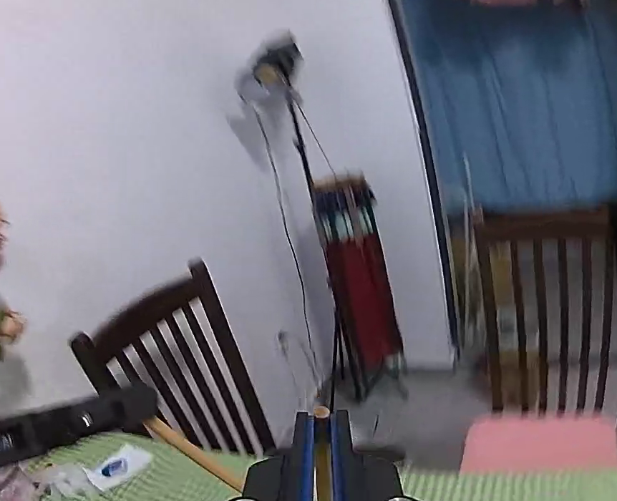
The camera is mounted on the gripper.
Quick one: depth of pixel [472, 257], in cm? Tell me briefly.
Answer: Depth: 220.5 centimetres.
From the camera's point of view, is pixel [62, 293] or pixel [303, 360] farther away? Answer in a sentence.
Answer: Pixel [303, 360] is deeper.
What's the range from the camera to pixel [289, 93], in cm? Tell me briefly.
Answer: Depth: 149.4 centimetres.
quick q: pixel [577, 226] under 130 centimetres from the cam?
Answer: yes
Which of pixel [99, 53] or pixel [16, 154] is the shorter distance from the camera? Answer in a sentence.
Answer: Pixel [16, 154] is closest.
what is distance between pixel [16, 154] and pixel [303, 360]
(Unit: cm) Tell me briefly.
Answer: ~135.5 centimetres
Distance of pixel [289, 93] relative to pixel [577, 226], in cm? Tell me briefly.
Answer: Roughly 105.5 centimetres in a straight line.
